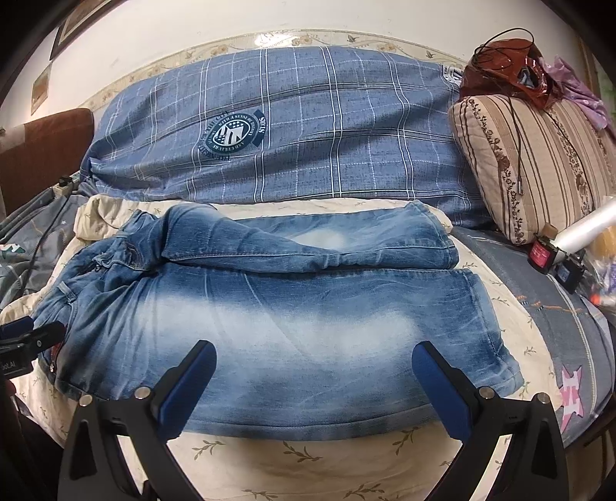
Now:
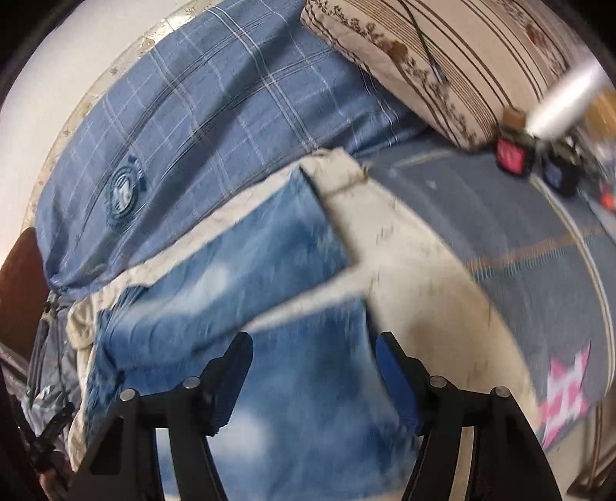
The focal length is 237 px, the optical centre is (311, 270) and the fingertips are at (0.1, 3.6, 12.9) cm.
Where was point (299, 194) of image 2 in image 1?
[425, 213]
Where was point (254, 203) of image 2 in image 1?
[365, 208]
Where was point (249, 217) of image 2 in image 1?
[365, 214]
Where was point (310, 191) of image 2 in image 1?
[432, 215]
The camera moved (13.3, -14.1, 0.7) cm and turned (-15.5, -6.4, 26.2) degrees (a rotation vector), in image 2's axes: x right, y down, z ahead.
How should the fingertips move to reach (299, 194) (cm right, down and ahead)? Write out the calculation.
Same point in image 1: (425, 213)
Lens distortion: too large to triangulate
Depth by eye: about 23.3 cm
Right of the camera: about -1.2 cm
Down from the camera: about -7.8 cm
Offset = (right, down, depth) - fingertips = (-1.2, -7.8, 23.3) - (0.1, 3.6, 12.9) = (-1.3, -11.4, 10.4) cm
Between the fingers? no
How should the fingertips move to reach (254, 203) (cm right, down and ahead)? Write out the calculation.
Same point in image 1: (365, 208)
Lens distortion: small
With the camera's turn undone = (365, 208) rotated by (15.5, 6.4, -26.2) degrees = (347, 104)
Disparity in y = 104 - 203 = -99 px
Pixels from centre = 104 - 270 = -166 px
Depth = (focal length * move down - pixels from centre * move ahead) / disparity = (237 * (-14.1) - (-166) * 0.7) / (-99) = (-3341.7 - (-116.2)) / (-99) = -3225.5 / (-99) = 32.6 cm
Right of the camera: about -8.2 cm
Down from the camera: about -9.7 cm
Offset = (right, down, depth) - fingertips = (-8.2, -9.7, 32.6) - (0.1, 3.6, 12.9) = (-8.3, -13.3, 19.7) cm
Between the fingers? no
